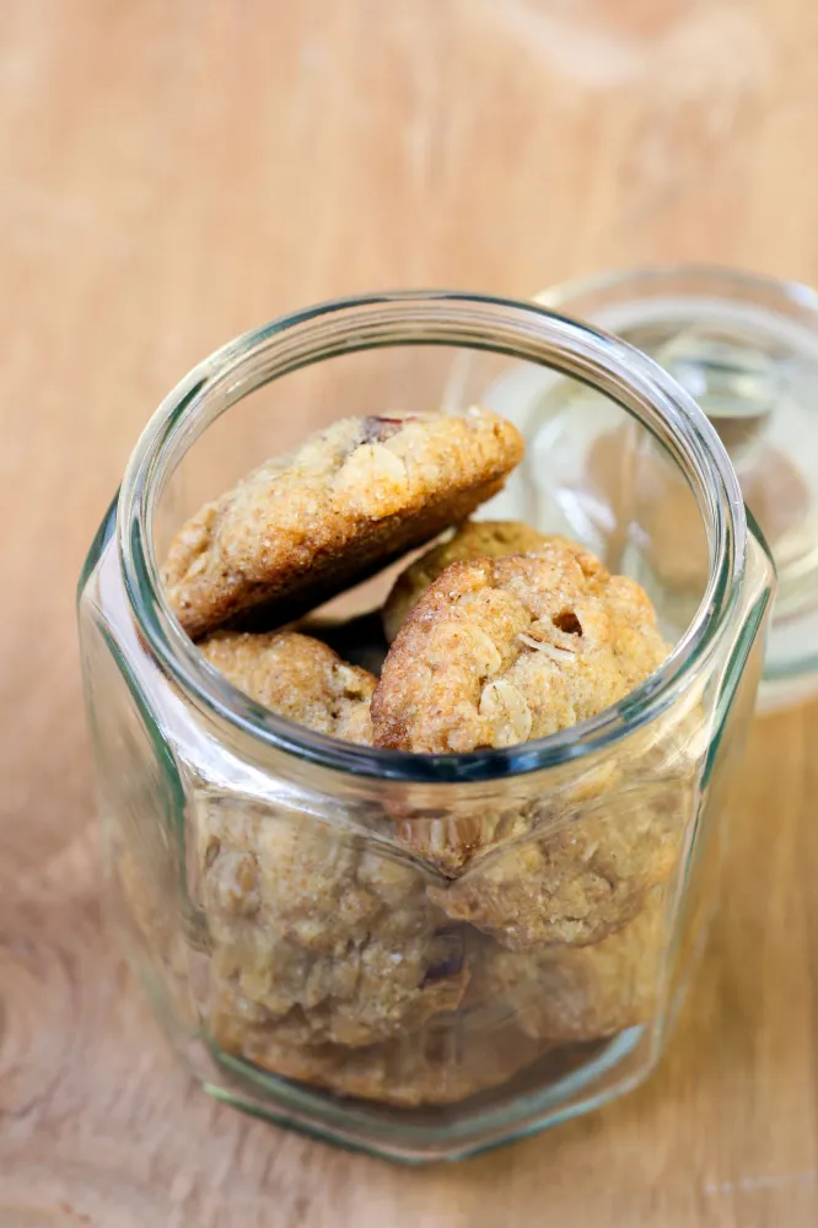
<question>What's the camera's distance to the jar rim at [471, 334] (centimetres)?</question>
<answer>approx. 38.7 cm</answer>
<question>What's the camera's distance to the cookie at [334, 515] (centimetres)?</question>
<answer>approx. 35.0 cm</answer>
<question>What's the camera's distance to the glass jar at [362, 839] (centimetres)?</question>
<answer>approx. 35.2 cm</answer>
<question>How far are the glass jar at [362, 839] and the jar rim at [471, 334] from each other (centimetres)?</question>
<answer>approx. 9.2 cm</answer>
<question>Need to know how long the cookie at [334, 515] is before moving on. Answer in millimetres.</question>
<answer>approx. 62 mm</answer>
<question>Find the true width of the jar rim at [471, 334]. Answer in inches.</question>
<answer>approx. 4.0 in</answer>
